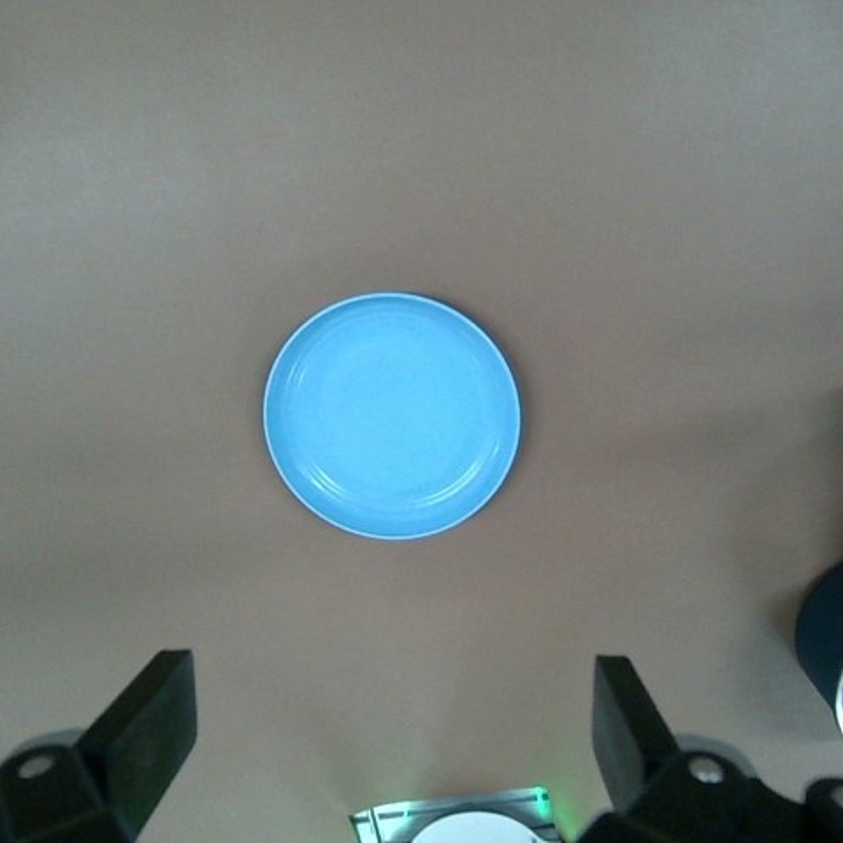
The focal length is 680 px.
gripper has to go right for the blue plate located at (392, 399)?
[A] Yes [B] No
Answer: B
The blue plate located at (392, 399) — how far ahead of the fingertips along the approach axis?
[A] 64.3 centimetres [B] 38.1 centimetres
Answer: B
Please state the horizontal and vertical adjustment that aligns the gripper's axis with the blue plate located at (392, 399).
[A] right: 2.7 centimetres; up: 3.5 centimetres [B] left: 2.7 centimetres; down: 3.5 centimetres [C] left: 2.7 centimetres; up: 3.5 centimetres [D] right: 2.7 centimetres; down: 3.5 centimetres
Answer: C
